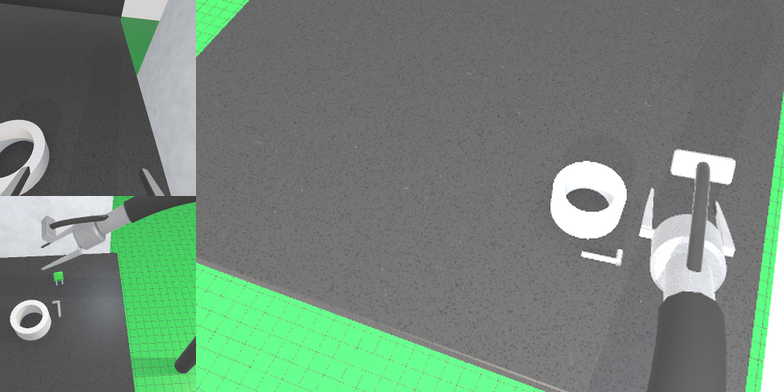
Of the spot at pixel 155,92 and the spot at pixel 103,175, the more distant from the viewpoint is the spot at pixel 155,92.
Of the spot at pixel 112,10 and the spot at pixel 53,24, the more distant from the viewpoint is the spot at pixel 112,10.
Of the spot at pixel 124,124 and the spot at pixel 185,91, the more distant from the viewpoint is the spot at pixel 185,91.
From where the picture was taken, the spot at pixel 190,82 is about 61 centimetres away.
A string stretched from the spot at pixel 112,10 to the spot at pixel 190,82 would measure 67 centimetres.
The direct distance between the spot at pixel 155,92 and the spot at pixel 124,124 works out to 69 centimetres.
